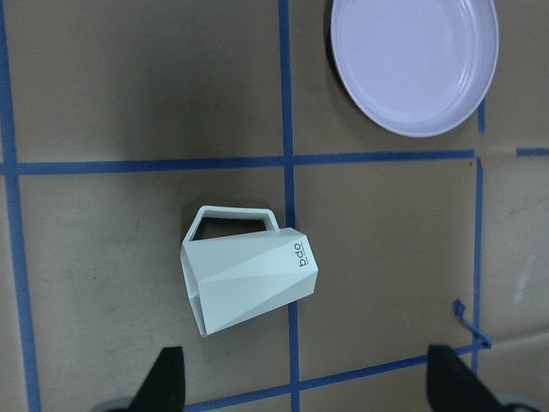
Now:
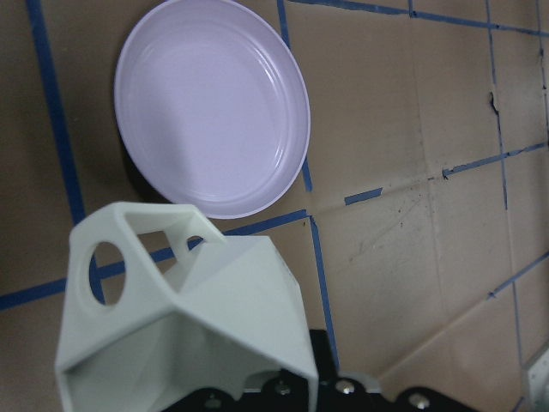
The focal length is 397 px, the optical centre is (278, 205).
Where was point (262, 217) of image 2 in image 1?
[433, 148]
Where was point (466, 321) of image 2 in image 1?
out of view
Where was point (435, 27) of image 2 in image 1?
out of view
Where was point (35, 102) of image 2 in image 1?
[273, 13]
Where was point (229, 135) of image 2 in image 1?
[416, 64]
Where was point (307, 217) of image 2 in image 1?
[474, 158]
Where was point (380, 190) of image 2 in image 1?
out of view
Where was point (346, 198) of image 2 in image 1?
[518, 150]
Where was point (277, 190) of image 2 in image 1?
[452, 121]
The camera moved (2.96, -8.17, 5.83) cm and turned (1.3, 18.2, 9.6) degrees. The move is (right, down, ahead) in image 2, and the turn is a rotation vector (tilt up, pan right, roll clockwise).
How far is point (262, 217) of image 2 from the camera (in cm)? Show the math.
Same point in image 1: (433, 148)
Lens distortion: small
With the camera's turn undone = (433, 148) rotated by (-1.3, -18.2, -9.6) degrees = (290, 147)
Shift in y = 147 - 217 = -70 px
Pixels from centre = 147 - 205 = -58 px
Depth = (focal length * move down - pixels from centre * move ahead) / shift = (397 * (-8.17) - (-58) * 5.83) / (-70) = (-3243.49 - (-338.14)) / (-70) = -2905.35 / (-70) = 41.5 cm
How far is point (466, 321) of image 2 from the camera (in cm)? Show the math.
Same point in image 1: out of view, so can't triangulate
Depth ≈ 66.9 cm
